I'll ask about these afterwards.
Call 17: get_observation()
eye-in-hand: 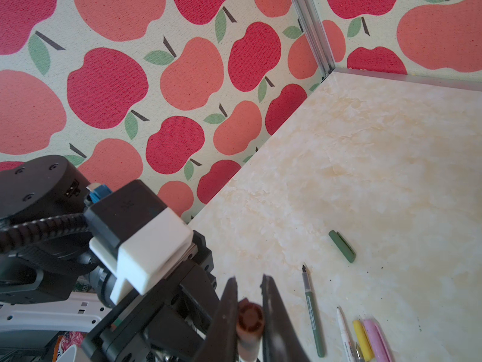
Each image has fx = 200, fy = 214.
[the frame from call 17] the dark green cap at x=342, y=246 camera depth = 0.35 m
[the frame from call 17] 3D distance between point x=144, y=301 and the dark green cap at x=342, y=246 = 0.32 m
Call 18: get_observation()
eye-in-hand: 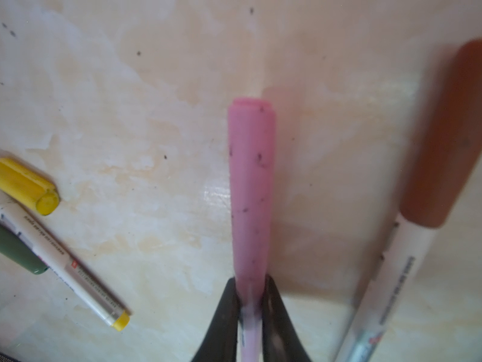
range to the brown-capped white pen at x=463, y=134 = 0.05 m
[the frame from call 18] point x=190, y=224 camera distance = 0.10 m
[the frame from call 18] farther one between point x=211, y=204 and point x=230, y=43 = Point x=211, y=204
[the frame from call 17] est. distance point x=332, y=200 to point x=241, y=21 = 0.49 m
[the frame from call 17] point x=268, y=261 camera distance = 0.43 m
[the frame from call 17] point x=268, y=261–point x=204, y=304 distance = 0.30 m
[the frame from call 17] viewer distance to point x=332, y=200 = 0.41 m
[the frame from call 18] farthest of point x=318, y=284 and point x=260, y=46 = Point x=318, y=284
